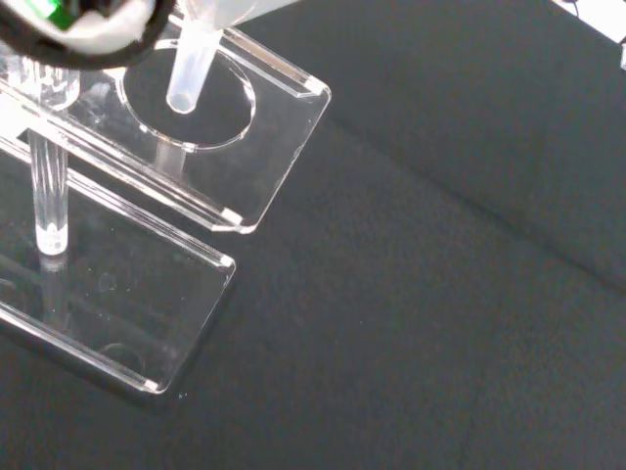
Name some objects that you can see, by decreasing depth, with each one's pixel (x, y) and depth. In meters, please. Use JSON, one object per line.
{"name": "clear acrylic rack", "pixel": [131, 295], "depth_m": 0.361}
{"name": "clear test tube", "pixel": [56, 88], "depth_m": 0.192}

